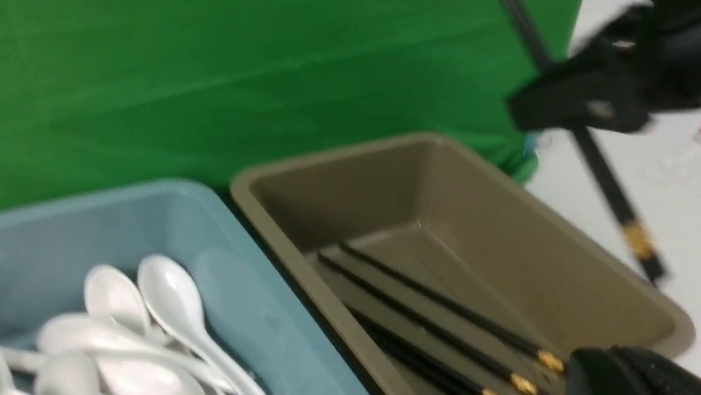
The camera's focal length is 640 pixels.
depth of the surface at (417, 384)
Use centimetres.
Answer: Around 45.3 centimetres.
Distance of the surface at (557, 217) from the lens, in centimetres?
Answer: 49.7 centimetres from the camera.
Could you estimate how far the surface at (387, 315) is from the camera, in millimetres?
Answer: About 510 millimetres.
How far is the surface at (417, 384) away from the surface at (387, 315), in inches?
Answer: They're about 2.8 inches apart.
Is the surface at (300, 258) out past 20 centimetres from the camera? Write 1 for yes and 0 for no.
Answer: 1
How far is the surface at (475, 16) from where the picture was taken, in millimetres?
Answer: It's 518 millimetres away.
